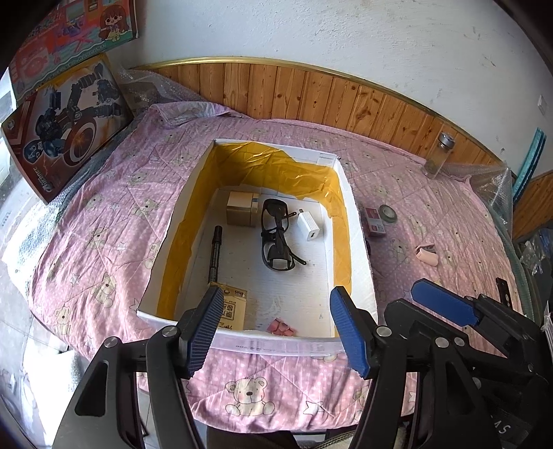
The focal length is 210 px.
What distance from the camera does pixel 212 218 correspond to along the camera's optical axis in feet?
1.23

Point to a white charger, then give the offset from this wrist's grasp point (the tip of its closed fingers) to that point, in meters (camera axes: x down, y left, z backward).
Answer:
(310, 226), offset (-0.048, -0.058, -0.227)

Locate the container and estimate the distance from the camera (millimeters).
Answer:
(359, 269), 226 millimeters

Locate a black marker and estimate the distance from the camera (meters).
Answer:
(215, 254), 0.323 meters

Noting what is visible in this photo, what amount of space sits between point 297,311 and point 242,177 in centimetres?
26.4

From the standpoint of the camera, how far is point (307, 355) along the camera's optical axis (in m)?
0.25

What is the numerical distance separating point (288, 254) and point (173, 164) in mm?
379

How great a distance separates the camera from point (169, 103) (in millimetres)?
550

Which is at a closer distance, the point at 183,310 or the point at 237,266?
the point at 183,310

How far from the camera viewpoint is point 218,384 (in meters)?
0.21

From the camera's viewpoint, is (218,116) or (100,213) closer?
(100,213)

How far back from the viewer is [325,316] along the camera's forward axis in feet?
0.96

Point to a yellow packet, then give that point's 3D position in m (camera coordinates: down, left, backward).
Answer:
[233, 309], at (0.097, 0.055, -0.259)

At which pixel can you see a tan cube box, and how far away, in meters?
[241,209], 0.344 meters

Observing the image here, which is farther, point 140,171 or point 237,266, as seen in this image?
point 140,171

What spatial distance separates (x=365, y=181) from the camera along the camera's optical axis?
52.5 centimetres

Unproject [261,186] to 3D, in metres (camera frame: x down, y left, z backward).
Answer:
(-0.096, 0.031, -0.417)

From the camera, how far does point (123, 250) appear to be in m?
0.31

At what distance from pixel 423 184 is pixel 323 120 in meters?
0.42

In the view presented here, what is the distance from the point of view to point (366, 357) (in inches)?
2.53

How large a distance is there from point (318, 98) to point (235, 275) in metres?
0.63

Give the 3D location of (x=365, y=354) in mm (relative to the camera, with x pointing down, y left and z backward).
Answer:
(45, -34, -66)
